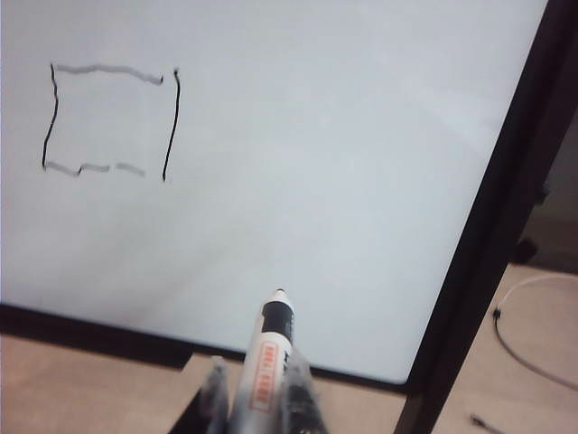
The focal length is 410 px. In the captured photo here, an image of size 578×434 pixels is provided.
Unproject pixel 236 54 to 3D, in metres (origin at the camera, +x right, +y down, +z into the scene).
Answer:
(-0.041, -0.115, 0.293)

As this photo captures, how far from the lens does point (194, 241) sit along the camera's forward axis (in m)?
0.365

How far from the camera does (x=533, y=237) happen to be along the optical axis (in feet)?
6.956

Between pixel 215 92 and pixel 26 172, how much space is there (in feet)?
0.615

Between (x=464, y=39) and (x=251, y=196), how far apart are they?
0.191 m

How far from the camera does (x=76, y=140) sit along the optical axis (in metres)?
0.338

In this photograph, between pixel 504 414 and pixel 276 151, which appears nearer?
pixel 276 151

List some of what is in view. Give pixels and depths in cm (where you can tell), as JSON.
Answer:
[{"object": "rectangle", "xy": [109, 120], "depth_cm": 32.7}, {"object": "whiteboard", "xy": [316, 181], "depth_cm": 32.6}, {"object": "pen", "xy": [268, 357]}]

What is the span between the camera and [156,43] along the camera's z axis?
11.71 inches

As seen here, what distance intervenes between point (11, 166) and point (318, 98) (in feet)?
0.891

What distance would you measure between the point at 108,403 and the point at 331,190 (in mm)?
1103

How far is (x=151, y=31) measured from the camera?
0.294m

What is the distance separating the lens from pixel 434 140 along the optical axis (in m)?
0.302

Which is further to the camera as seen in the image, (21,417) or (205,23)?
(21,417)

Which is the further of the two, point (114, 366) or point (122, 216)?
point (114, 366)

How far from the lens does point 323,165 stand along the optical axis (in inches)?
12.59

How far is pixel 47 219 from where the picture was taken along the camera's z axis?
0.375m

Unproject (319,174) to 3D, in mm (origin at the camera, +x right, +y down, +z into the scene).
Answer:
(20, -33, 324)
